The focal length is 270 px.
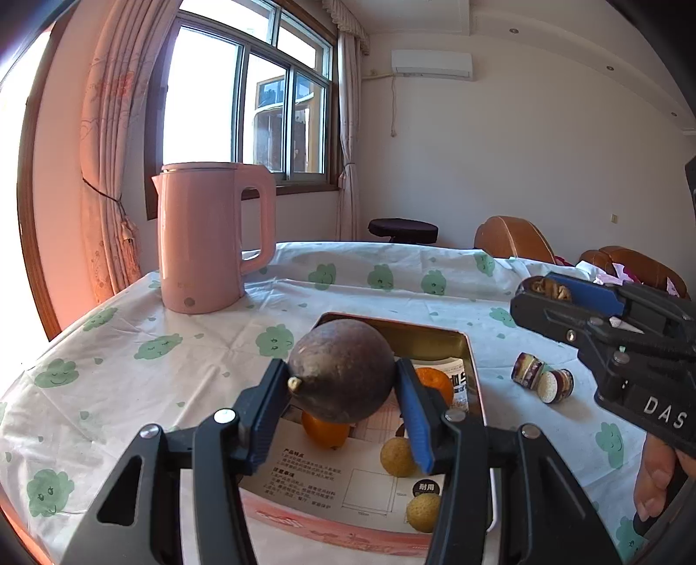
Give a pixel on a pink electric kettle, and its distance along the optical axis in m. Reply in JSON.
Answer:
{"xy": [209, 237], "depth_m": 0.328}

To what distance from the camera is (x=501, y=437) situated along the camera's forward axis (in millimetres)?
65

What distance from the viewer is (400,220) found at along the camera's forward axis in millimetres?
2301

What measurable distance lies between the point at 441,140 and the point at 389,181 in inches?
26.53

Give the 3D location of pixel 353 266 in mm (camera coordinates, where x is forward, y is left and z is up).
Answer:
(449, -21, 52)

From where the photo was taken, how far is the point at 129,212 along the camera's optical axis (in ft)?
2.33

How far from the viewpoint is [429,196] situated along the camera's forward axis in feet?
7.57

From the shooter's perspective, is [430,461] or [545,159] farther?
[545,159]

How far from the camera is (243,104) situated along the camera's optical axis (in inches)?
44.76

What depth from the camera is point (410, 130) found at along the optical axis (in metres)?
2.12

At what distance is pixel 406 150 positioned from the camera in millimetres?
2217

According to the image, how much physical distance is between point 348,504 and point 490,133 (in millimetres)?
2756

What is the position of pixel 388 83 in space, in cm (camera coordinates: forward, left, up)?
(197.7, -47.3, 212.2)

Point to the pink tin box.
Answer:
(331, 528)

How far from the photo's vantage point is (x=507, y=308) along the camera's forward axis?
393 millimetres

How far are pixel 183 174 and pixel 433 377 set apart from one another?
36.7 centimetres

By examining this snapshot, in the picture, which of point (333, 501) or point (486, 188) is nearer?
point (333, 501)

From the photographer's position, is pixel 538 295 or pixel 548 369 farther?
pixel 548 369

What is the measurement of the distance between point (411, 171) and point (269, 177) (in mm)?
2322

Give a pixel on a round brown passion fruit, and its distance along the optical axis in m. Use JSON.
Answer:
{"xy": [344, 370], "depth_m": 0.100}
